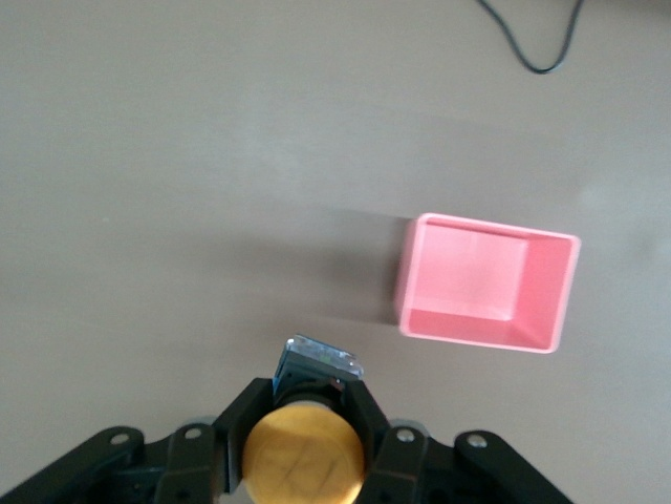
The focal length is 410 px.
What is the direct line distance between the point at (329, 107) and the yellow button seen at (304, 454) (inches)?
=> 13.3
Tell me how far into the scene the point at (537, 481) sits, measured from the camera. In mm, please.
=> 96
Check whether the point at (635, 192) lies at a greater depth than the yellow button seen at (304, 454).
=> Yes
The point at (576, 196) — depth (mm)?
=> 421
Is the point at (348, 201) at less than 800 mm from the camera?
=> Yes
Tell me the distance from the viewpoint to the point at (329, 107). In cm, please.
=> 39.4
